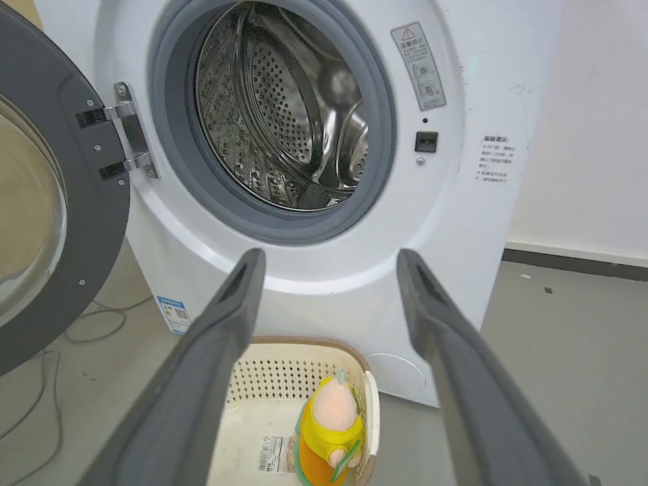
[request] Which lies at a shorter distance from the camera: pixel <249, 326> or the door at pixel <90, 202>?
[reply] It looks like pixel <249, 326> is nearer.
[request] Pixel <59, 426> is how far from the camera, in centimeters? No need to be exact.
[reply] 60 cm from the camera.
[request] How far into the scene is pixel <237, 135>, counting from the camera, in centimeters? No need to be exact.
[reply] Roughly 73 cm.
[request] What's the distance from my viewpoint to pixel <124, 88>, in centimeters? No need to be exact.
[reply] Estimated at 44 cm.
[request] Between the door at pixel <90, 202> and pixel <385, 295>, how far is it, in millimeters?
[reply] Roughly 425 mm.
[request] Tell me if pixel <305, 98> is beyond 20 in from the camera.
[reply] yes
